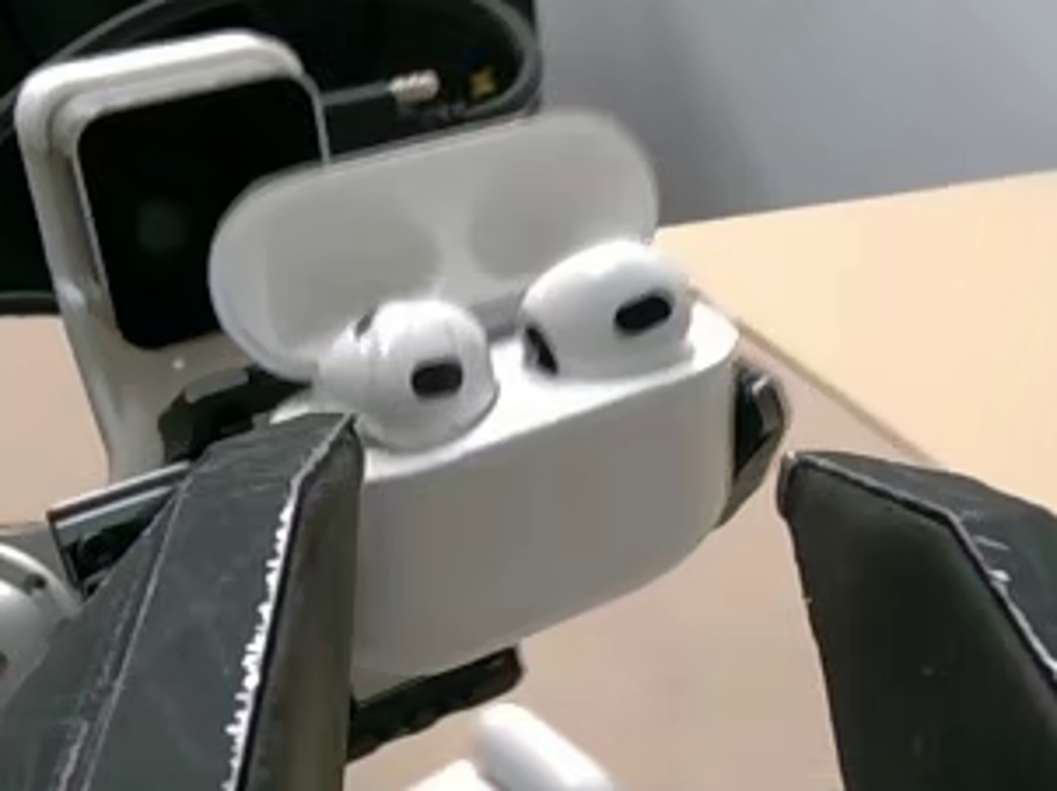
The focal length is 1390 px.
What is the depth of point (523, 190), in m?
0.150
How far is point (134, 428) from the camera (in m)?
0.228
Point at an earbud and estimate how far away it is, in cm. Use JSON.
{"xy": [411, 369], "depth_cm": 12.8}
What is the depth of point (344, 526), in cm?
8.5
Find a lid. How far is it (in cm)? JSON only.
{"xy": [456, 218], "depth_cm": 14.8}
